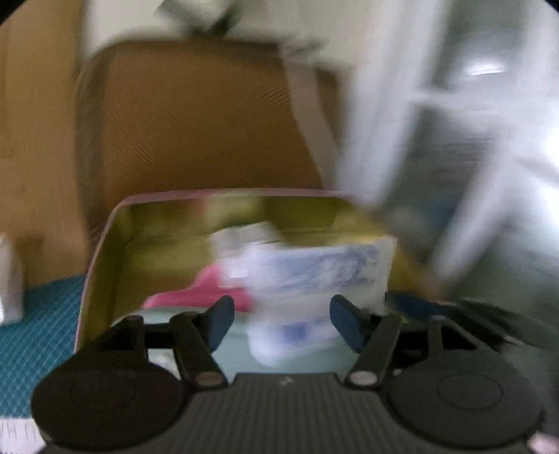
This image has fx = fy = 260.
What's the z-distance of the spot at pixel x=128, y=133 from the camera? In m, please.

~0.218 meters

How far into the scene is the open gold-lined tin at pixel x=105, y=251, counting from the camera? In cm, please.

~20.6 centimeters

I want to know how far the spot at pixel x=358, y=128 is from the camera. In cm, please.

~39.7 centimeters

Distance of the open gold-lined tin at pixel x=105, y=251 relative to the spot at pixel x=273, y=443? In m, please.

~0.240 meters

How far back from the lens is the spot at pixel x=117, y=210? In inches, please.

~9.5 inches

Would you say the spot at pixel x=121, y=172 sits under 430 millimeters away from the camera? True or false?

true

